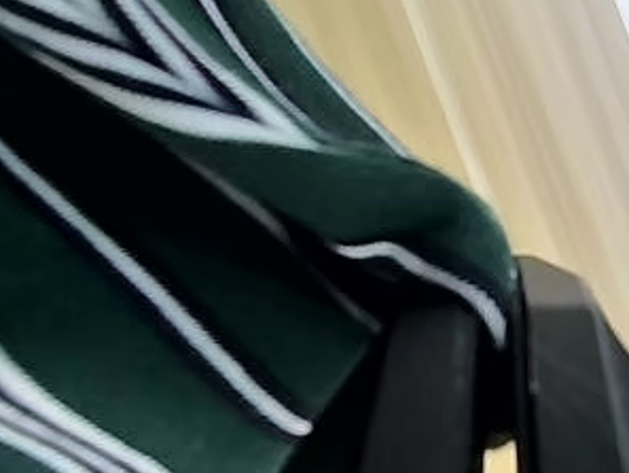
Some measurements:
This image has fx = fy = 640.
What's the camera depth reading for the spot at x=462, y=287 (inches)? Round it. 3 inches
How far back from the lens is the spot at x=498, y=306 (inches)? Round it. 3 inches
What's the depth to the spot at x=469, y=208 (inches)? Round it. 3 inches
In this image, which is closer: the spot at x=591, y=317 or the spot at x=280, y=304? The spot at x=591, y=317
